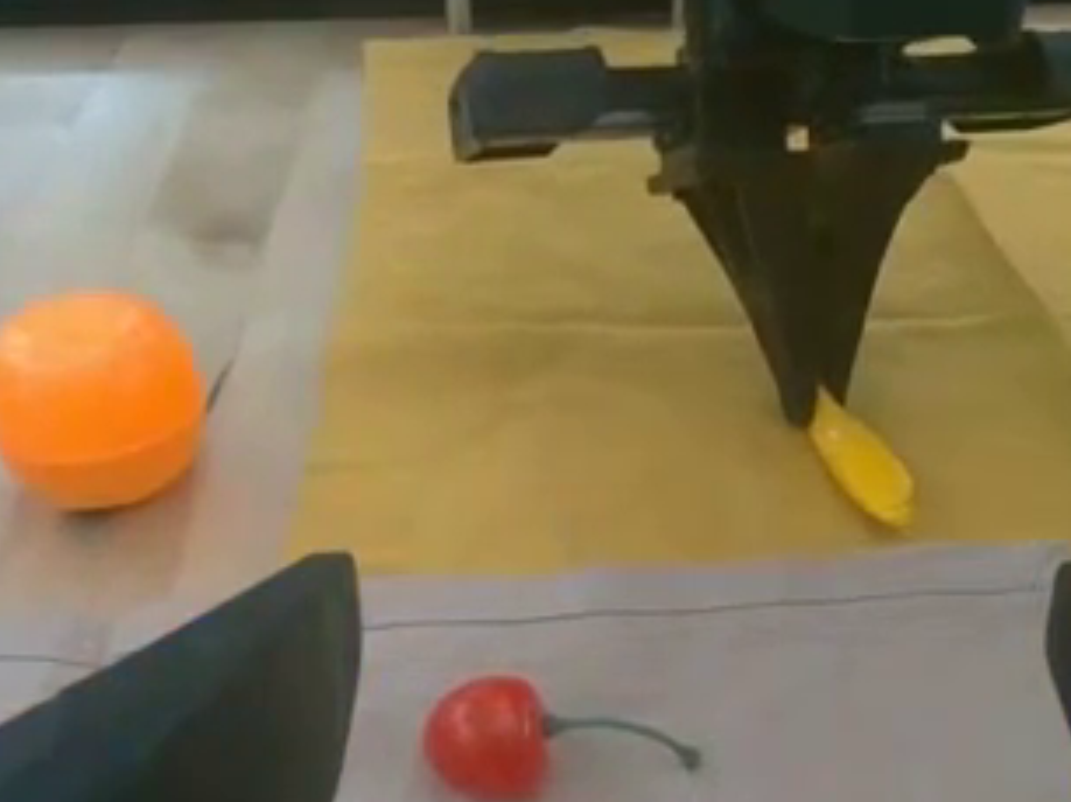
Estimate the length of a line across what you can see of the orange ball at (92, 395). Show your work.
Physical size ≈ 5.4 cm
Opposite edges: (92, 292), (92, 509)
Size in the image = 509 - 292 = 217 px
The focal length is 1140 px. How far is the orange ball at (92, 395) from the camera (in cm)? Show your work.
Depth = focal length × physical size / size in the image = 1140 × 5.4 / 217 = 28.4 cm
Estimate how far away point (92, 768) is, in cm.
6.5
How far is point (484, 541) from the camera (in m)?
0.282
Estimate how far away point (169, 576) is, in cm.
27.2
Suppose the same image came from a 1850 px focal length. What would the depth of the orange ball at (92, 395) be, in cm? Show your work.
Depth = focal length × physical size / size in the image = 1850 × 5.4 / 217 = 46.0 cm
